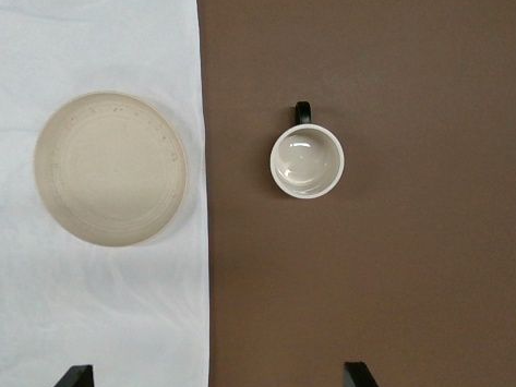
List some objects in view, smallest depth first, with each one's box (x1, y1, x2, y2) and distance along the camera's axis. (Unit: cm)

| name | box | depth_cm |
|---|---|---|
| white mug | [271, 101, 345, 199] | 61.1 |
| beige plate | [35, 92, 187, 246] | 62.7 |

